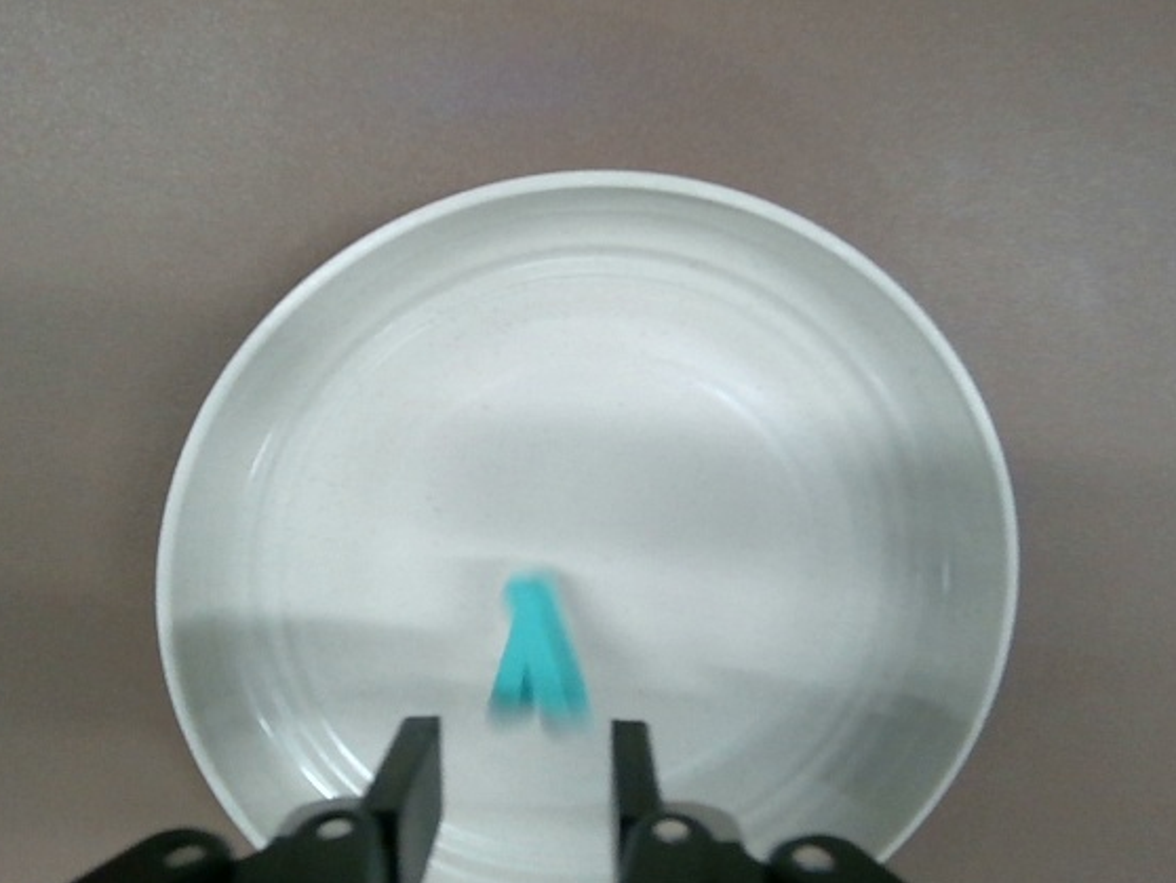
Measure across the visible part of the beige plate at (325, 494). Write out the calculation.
Physical span ≈ 19.4 cm
Edge pixels: (177, 712), (982, 409)
Span in the image = √((982 - 177)² + (712 - 409)²) = 860 px
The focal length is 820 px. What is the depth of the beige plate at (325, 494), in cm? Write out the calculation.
Depth = focal length × physical span / span in the image = 820 × 19.4 / 860 = 18.5 cm
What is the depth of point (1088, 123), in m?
0.196
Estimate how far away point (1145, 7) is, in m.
0.191
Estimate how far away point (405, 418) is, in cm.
19.2
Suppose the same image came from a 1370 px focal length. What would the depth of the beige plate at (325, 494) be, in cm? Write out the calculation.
Depth = focal length × physical span / span in the image = 1370 × 19.4 / 860 = 30.9 cm
